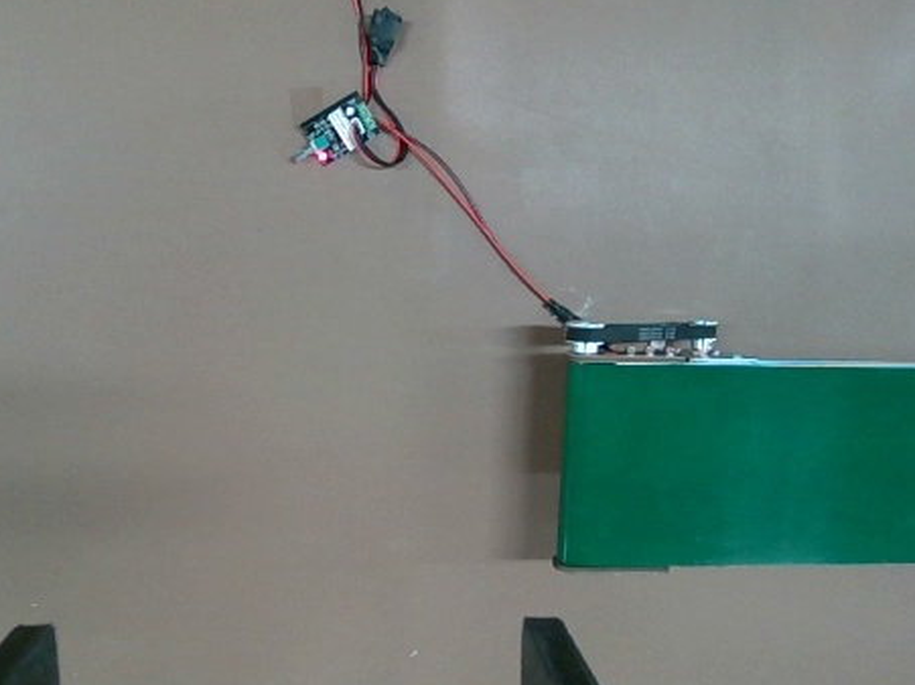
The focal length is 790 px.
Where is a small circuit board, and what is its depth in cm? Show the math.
Location: (345, 124)
Opposite edges: (294, 155), (370, 112)
Apparent size = sqrt((370 - 294)^2 + (155 - 112)^2) = 87 px
Physical size ≈ 6.4 cm
Distance = focal length * physical size / apparent size = 790 * 6.4 / 87 = 58.1 cm
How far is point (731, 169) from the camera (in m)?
0.60
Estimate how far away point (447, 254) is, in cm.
59.9
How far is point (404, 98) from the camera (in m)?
0.58
